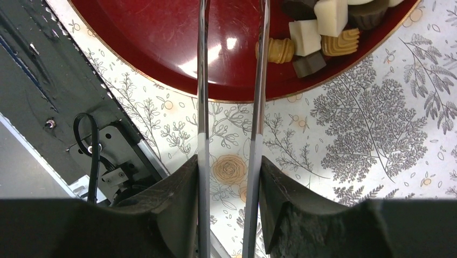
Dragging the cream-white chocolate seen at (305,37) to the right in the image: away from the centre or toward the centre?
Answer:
away from the centre
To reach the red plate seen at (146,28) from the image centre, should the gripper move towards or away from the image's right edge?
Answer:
away from
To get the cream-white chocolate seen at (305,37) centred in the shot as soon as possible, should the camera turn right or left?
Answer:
right
